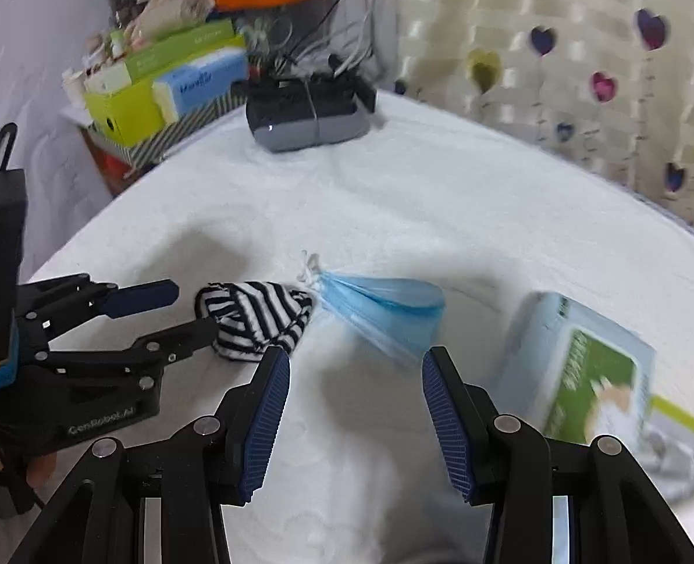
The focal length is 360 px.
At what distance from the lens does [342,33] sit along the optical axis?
0.625m

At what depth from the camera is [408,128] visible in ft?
1.325

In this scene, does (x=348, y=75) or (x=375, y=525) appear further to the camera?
(x=348, y=75)

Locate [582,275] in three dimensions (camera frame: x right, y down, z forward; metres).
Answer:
(0.203, -0.004, 0.262)

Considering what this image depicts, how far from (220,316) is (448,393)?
0.186m

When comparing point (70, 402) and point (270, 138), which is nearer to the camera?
point (70, 402)

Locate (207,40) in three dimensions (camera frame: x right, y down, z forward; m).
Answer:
(-0.227, -0.384, 0.447)

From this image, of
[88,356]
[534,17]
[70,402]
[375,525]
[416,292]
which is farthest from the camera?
[534,17]

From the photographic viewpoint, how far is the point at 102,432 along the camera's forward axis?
118 millimetres

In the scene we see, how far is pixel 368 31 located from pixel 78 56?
82.0cm

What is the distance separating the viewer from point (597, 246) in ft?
0.918

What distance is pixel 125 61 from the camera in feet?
1.202

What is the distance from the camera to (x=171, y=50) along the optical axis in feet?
1.349

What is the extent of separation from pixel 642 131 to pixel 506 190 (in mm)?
366

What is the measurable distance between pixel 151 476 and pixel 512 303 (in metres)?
0.253

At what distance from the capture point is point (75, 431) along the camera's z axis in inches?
4.20

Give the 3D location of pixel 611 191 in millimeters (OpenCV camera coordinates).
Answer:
(310, -102, 326)

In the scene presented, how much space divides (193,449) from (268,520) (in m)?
0.145

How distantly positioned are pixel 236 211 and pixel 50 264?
0.237 meters

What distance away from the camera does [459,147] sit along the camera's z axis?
1.234 ft

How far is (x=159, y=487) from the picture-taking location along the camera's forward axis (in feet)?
0.213

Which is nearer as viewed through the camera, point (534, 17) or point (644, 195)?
point (534, 17)

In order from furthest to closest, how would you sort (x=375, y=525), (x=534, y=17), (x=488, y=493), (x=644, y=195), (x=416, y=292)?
(x=644, y=195), (x=534, y=17), (x=416, y=292), (x=375, y=525), (x=488, y=493)
